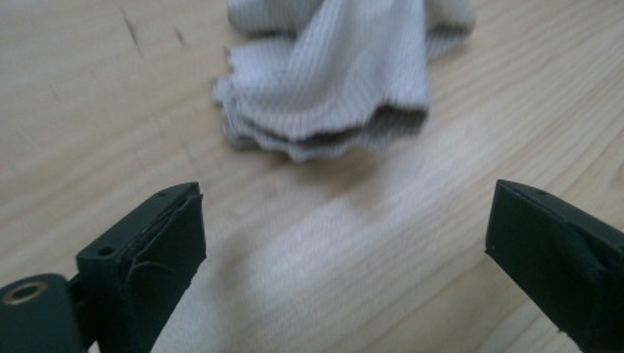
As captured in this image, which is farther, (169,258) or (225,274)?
(225,274)

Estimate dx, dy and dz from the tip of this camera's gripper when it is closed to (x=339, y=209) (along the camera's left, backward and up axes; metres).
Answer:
(0.000, -0.006, -0.006)

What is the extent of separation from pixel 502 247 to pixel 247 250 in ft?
0.26

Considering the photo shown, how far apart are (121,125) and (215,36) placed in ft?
0.21

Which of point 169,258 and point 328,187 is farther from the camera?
point 328,187

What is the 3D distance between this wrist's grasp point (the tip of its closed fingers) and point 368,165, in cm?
2.1

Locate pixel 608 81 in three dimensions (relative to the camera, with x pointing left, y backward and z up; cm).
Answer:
(-13.4, -14.3, 4.3)

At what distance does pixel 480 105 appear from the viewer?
0.454ft

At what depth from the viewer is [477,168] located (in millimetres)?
125

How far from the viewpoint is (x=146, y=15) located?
0.550ft

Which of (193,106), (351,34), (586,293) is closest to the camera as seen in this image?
(586,293)

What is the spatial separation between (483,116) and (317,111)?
0.07 meters

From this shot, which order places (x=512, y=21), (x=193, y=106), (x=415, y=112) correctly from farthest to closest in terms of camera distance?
(x=512, y=21)
(x=193, y=106)
(x=415, y=112)

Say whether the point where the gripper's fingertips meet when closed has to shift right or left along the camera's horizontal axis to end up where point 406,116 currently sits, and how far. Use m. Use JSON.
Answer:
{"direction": "right", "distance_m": 0.017}

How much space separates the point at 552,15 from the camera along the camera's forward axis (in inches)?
6.39

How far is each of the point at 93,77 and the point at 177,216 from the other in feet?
0.39

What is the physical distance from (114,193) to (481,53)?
17.4 centimetres

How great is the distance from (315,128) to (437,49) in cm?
8.7

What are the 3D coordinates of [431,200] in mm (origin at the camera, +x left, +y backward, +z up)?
(-45, -119, -9)

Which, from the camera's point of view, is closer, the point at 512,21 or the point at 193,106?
the point at 193,106

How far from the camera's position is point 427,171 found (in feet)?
0.41

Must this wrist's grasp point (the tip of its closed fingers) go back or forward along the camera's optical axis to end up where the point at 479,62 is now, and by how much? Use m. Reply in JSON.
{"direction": "forward", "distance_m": 0.037}

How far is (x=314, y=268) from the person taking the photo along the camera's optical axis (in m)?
0.11

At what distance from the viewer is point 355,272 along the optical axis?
108 mm

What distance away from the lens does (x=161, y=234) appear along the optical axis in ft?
0.22

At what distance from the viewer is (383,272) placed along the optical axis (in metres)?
0.11

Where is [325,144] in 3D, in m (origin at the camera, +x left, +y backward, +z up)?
(-0.005, -0.111, 0.011)
